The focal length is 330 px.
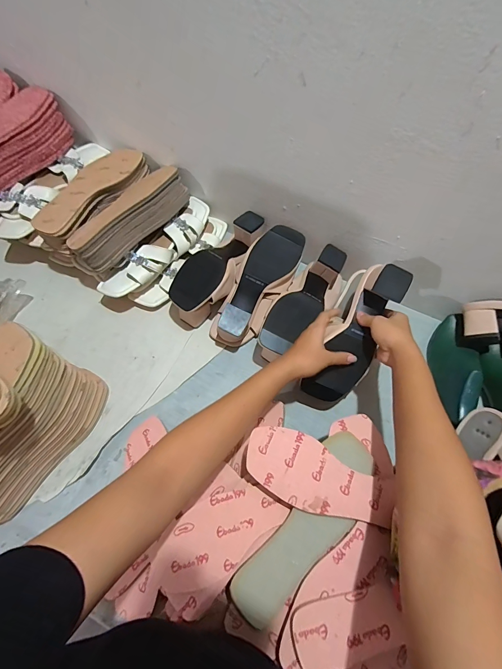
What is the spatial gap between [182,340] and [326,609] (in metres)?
0.445

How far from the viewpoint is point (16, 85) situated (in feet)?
2.117

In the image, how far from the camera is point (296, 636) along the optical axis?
1.116 ft

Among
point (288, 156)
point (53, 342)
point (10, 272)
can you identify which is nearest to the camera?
point (288, 156)

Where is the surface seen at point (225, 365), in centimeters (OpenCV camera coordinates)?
(-4.7, 5.8, 60.7)

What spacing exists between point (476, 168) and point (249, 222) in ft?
1.203

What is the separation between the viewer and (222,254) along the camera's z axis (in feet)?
2.026

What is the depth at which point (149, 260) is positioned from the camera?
1.963 ft

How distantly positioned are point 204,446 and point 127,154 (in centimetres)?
60.0

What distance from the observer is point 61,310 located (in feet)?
2.185

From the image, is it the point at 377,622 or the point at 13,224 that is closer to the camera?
the point at 377,622

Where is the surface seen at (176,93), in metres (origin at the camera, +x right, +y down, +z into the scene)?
(-0.124, -0.401, 0.543)

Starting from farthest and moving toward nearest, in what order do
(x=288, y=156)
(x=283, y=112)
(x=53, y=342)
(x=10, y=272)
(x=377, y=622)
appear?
(x=10, y=272), (x=53, y=342), (x=288, y=156), (x=283, y=112), (x=377, y=622)

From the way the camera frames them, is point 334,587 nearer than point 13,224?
Yes

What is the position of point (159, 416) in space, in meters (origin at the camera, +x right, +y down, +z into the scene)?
(-0.160, 0.143, 0.571)

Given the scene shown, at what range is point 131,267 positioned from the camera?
60.5cm

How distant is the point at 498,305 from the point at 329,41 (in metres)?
0.448

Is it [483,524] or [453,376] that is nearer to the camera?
[483,524]

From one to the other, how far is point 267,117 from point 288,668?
68.5 centimetres

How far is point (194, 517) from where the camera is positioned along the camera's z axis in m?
0.426

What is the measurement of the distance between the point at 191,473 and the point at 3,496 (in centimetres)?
30.3

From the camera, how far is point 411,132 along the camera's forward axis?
396 millimetres

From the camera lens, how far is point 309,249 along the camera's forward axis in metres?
0.639
